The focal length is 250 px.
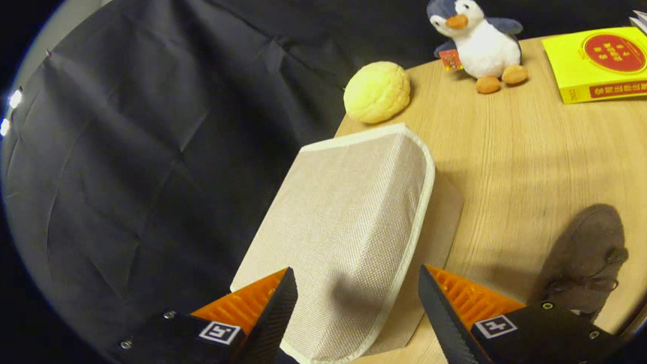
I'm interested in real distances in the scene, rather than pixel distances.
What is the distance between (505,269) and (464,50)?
41.9 centimetres

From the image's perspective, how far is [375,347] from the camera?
196mm

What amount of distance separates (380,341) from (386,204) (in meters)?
0.168

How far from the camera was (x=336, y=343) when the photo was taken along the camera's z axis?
15.6cm

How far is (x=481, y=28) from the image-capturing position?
0.904 feet

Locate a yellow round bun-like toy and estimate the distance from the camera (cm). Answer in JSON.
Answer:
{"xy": [378, 92], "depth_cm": 47.6}

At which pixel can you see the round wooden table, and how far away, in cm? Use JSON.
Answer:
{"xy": [544, 146], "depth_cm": 23.9}

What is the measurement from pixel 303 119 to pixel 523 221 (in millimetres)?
876

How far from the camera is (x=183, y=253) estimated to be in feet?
2.355

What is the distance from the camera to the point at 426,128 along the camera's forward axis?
44.9cm

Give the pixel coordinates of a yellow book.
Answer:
(607, 63)

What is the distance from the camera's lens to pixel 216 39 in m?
0.740

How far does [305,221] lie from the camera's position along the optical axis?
9.99 inches

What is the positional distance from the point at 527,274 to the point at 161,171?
94.3 centimetres

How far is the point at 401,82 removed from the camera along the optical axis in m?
0.470

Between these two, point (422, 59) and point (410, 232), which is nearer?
point (410, 232)

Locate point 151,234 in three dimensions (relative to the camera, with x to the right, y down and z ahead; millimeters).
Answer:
(-591, 207, 664)

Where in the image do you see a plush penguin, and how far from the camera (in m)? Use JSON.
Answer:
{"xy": [479, 42], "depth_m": 0.295}

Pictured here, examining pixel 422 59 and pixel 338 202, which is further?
pixel 422 59

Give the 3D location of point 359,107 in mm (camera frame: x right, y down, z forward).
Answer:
(75, -190, 514)

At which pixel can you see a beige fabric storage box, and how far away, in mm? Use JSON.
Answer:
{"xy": [345, 236], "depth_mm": 199}

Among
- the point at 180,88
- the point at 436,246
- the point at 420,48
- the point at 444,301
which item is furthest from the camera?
the point at 180,88
